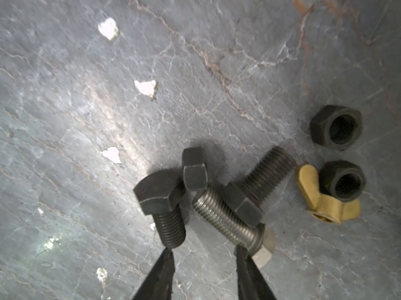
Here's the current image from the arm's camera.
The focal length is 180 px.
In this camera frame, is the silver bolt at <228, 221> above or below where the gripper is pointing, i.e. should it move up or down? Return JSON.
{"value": "up"}

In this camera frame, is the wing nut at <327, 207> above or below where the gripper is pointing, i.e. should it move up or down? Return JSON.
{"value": "up"}

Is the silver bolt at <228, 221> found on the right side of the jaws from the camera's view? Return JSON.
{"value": true}

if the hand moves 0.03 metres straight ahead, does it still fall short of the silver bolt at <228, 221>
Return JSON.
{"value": false}

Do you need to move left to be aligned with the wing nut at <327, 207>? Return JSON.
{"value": false}

